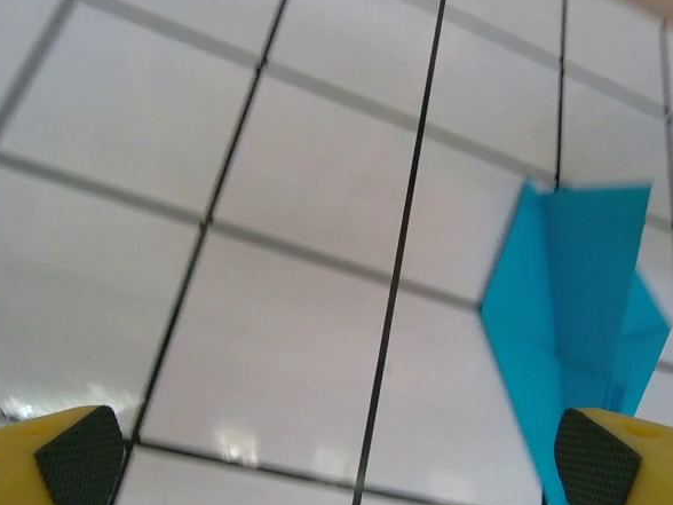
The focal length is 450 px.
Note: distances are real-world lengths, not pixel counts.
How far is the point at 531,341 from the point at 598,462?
182mm

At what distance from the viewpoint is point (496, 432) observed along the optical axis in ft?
0.750

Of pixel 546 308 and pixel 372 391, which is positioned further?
pixel 546 308

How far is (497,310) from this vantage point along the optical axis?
0.250 metres

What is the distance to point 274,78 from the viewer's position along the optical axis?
0.254 metres

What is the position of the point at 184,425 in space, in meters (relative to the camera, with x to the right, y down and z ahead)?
(-0.064, 0.073, 0.187)

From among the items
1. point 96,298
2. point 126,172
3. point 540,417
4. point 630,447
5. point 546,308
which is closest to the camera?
point 630,447

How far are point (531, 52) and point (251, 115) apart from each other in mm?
216

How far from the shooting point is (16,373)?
0.174 m

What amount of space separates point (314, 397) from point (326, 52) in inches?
7.73

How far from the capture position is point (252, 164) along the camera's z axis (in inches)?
9.18

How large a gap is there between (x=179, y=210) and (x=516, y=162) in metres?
0.207

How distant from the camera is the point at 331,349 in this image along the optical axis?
21.6 cm

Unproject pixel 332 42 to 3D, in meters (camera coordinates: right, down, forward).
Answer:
(-0.002, -0.126, 0.274)

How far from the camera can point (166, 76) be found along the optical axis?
23.4 centimetres

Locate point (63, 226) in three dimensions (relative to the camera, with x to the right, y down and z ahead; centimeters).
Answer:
(-12.0, -1.2, 19.7)

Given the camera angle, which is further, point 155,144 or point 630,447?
point 155,144

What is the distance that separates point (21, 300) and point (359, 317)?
5.83 inches

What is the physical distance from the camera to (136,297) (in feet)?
0.645

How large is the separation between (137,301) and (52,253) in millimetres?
41

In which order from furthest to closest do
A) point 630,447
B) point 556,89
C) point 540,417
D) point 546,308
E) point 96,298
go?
point 556,89
point 546,308
point 540,417
point 96,298
point 630,447

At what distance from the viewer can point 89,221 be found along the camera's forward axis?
0.659ft

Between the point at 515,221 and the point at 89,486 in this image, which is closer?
the point at 89,486
